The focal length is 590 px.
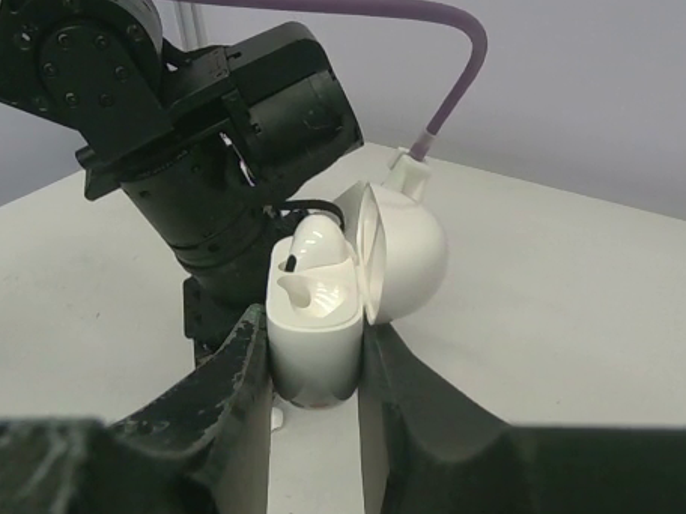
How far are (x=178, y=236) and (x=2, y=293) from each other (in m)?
0.353

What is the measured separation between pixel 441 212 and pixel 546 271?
13.6cm

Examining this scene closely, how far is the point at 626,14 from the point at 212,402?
0.607 m

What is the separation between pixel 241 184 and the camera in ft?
0.952

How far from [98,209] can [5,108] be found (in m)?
0.221

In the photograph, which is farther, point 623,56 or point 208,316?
point 623,56

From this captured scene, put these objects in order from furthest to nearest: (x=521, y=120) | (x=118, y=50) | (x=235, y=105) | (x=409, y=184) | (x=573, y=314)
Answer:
(x=521, y=120) → (x=573, y=314) → (x=409, y=184) → (x=235, y=105) → (x=118, y=50)

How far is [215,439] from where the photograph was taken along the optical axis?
7.0cm

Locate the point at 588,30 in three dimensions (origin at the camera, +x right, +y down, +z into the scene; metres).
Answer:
(0.245, -0.226, 0.585)

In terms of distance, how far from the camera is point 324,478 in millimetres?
368

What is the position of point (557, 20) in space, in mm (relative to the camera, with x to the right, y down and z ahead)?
(218, -242, 597)

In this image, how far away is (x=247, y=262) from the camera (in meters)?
0.315

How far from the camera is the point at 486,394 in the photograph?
41.9 centimetres

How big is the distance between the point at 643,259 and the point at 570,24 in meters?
0.246

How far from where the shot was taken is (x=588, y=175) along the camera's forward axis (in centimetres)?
65.6

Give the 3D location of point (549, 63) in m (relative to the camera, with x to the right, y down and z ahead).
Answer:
(0.219, -0.205, 0.623)

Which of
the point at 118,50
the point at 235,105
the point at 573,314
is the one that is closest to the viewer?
the point at 118,50

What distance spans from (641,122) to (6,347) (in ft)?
2.080

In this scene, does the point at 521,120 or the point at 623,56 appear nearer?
the point at 623,56

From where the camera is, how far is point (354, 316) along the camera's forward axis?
0.387 feet

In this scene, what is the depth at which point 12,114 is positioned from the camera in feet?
2.486

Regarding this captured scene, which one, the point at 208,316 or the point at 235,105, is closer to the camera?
the point at 235,105

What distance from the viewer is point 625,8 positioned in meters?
0.556
